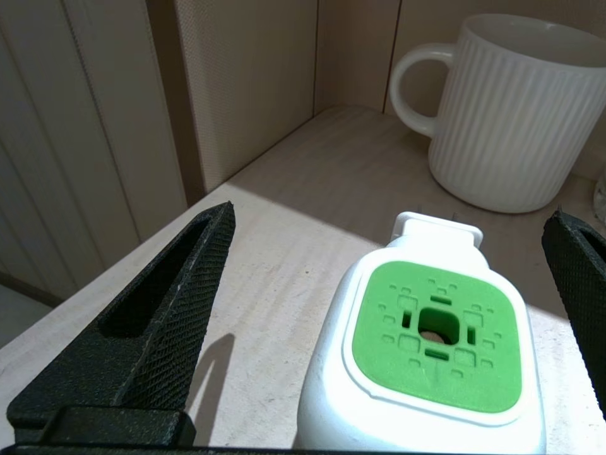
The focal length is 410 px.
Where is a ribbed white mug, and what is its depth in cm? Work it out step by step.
Pixel: (507, 121)
Edges: (408, 52), (582, 147)
Size in pixels = sqrt((582 - 408)^2 + (147 - 52)^2) = 198 px
Physical size: about 11.4 cm
Depth = focal length * physical size / size in pixels = 410 * 11.4 / 198 = 23.6 cm
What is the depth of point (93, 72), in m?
0.48
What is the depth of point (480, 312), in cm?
8.8
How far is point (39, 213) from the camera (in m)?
0.75
